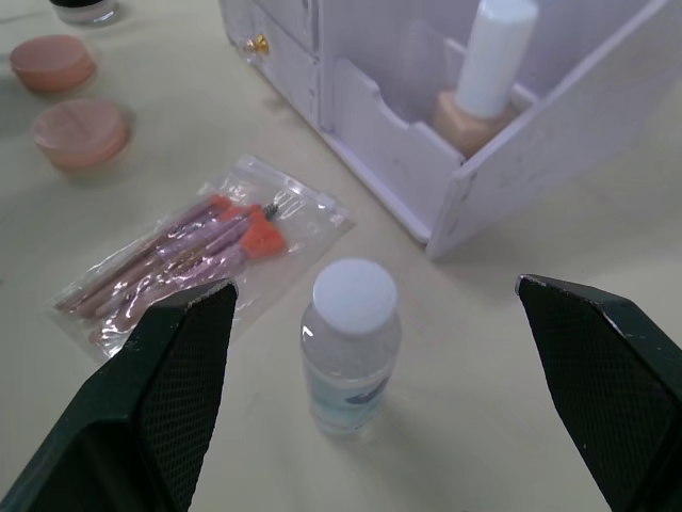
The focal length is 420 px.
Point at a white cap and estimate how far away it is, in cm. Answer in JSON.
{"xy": [505, 21], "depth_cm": 15.6}
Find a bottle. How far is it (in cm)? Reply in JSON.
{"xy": [352, 324], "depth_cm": 10.4}
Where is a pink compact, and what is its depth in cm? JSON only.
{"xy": [50, 63], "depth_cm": 31.0}
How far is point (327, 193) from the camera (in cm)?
26.1
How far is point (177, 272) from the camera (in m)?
0.222
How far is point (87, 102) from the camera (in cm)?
28.7
